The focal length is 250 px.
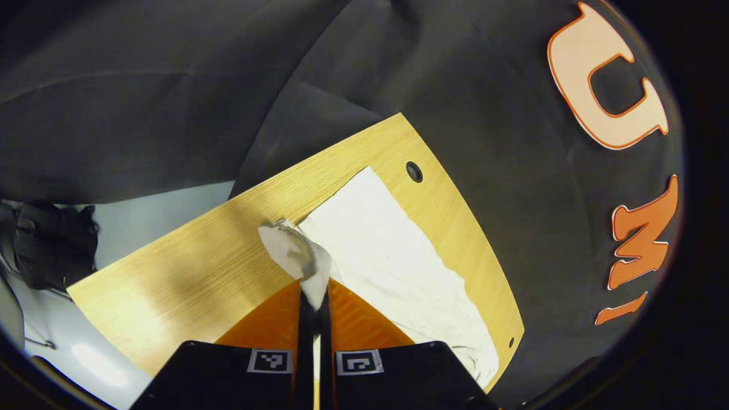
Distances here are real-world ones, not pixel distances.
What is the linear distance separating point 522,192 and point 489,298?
362 mm

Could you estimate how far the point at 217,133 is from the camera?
590 mm

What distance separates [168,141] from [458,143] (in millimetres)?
809

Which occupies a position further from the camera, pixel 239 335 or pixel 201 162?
pixel 201 162

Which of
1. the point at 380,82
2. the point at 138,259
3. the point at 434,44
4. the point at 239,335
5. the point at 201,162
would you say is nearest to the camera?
the point at 239,335

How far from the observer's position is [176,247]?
224mm

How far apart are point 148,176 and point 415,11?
3.132 feet

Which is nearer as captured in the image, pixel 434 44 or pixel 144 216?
pixel 434 44

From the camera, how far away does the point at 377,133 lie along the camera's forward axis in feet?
1.90

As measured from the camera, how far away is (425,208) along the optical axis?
0.57m

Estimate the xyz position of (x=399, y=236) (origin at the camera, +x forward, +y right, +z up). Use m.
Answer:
(0.474, 0.069, -0.069)

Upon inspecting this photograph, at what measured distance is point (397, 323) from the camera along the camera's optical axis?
0.39m

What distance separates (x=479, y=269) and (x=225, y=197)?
3.287 feet

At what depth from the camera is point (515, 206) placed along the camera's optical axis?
2.027ft

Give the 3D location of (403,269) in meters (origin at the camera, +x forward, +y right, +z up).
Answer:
(0.450, 0.078, -0.137)

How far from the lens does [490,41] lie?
385 mm

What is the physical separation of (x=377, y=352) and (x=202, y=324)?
0.26 meters

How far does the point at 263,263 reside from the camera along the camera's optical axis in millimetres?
291

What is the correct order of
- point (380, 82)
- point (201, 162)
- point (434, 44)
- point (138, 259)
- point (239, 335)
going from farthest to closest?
1. point (201, 162)
2. point (380, 82)
3. point (434, 44)
4. point (138, 259)
5. point (239, 335)

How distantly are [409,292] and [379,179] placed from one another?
0.860 feet

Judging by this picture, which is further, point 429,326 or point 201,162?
point 201,162

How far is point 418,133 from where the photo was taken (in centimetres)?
70.9

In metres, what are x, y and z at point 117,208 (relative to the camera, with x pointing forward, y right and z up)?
(0.581, -0.920, -0.046)
